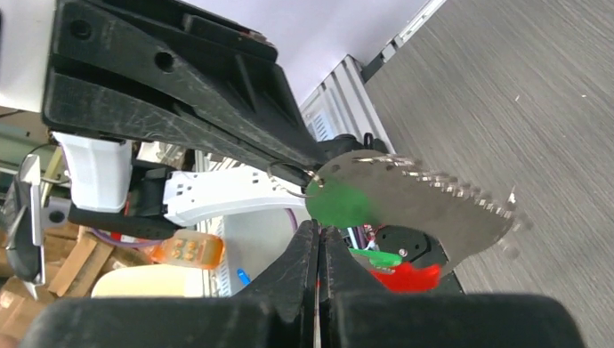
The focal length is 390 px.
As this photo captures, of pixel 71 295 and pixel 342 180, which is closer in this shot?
pixel 342 180

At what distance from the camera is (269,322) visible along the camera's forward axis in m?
0.038

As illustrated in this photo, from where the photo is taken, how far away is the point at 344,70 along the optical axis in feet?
2.347

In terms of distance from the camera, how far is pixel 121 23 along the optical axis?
15.7 cm

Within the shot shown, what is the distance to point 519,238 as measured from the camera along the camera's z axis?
39.1 cm

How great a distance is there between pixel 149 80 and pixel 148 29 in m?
0.025

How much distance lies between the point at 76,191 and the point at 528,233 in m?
0.487

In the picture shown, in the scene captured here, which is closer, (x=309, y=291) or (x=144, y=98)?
(x=309, y=291)

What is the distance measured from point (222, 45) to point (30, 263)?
0.493 meters

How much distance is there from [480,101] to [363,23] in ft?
0.960

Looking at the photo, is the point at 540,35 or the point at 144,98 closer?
the point at 144,98

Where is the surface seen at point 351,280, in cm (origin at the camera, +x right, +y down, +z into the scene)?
(1.1, 2.5, 8.9)

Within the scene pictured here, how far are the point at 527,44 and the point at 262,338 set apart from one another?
52.0cm

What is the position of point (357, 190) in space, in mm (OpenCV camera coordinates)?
(22, 7, 164)

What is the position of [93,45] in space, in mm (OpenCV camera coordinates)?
(-84, -51, 157)

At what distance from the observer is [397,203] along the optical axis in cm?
16.8

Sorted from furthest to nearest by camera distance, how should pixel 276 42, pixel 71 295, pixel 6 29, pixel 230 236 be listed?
pixel 71 295 > pixel 230 236 > pixel 276 42 > pixel 6 29

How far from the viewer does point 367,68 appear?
0.700 m

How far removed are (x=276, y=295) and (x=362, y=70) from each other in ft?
2.205

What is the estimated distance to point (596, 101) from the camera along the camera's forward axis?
1.221 feet

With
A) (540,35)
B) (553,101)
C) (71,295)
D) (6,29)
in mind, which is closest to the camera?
(6,29)

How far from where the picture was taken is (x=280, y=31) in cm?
65.9

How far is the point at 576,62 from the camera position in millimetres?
398
